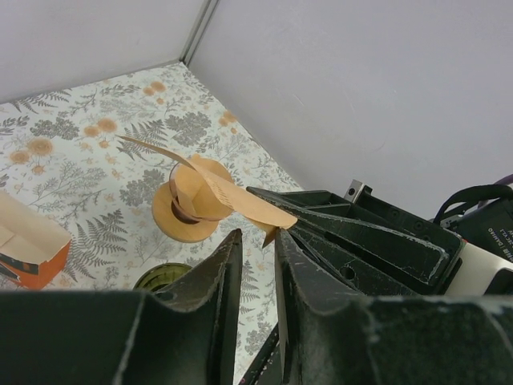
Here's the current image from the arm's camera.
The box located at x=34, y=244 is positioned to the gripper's left.
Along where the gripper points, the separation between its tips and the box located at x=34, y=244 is 13.9 centimetres.
